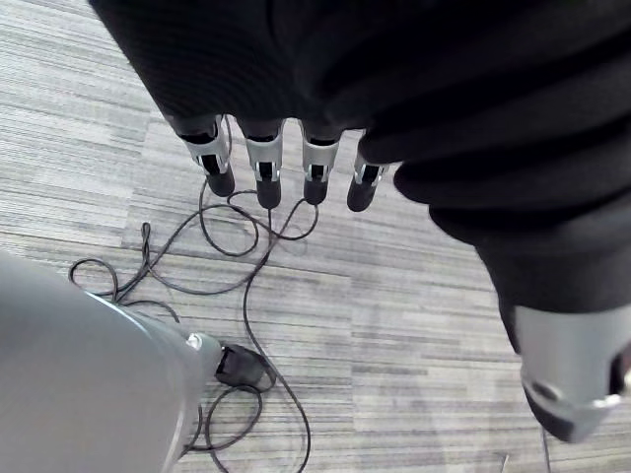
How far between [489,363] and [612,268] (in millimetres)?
721

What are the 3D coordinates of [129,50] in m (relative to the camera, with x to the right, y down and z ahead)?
(-0.044, -0.045, 0.068)

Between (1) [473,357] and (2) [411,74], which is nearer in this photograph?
(2) [411,74]

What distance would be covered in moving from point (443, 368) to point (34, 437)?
688 mm

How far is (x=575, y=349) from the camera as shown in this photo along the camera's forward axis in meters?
0.115

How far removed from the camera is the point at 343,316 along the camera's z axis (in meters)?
0.616

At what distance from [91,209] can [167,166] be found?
155 mm

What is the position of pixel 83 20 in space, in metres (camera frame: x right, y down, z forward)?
(-0.536, -0.506, 0.659)

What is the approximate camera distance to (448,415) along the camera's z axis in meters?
0.617

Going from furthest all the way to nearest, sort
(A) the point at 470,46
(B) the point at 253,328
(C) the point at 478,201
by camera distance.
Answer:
(B) the point at 253,328 > (C) the point at 478,201 > (A) the point at 470,46

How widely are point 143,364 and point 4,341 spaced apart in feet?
0.260

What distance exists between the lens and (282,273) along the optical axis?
1.988ft

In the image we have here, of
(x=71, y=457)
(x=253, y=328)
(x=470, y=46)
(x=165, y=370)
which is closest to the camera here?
(x=470, y=46)

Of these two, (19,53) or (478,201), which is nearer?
(478,201)

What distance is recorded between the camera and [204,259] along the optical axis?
0.568 m

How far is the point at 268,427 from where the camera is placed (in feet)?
1.672

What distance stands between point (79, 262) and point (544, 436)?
1016mm

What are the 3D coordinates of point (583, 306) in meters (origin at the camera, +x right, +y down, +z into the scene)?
(0.089, 0.021, 0.102)

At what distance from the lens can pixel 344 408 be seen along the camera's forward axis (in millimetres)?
558

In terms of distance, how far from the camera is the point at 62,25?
639 mm

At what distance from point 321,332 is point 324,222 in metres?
0.241

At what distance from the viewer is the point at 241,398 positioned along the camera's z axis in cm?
51.1

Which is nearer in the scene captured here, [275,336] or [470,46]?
[470,46]
